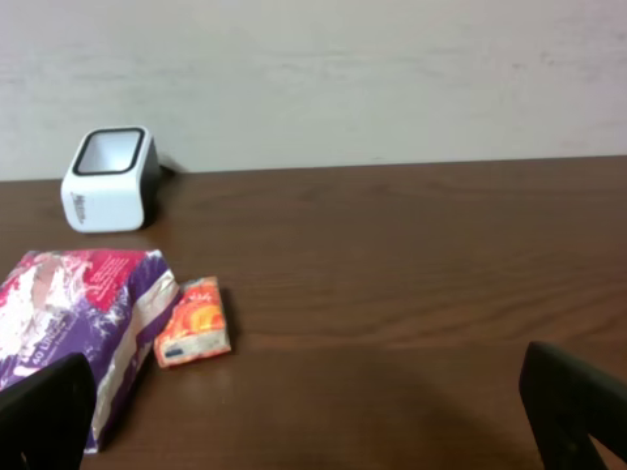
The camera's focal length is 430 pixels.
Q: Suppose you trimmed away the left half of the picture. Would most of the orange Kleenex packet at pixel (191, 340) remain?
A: no
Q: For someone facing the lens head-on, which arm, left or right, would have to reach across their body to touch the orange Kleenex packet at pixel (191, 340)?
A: left
